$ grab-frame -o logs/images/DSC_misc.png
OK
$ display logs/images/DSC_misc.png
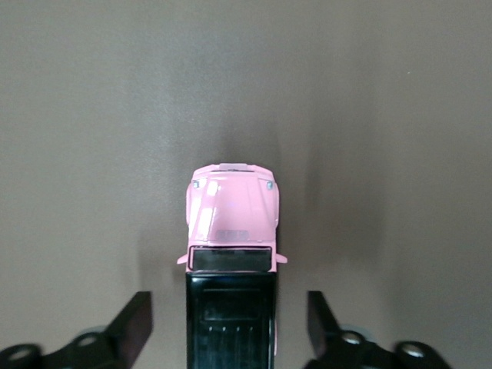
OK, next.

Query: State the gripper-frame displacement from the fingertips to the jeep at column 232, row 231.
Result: 0.1 inches right, 1.6 inches up and 0.3 inches back.
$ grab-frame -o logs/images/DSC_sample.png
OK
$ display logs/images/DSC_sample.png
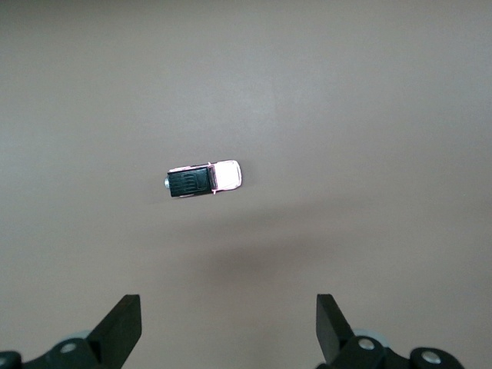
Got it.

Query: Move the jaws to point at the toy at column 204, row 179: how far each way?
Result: Needs 2.6 inches left and 1.8 inches up to point at the toy at column 204, row 179.
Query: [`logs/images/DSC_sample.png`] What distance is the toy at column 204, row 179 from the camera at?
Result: Close to 19.9 inches.
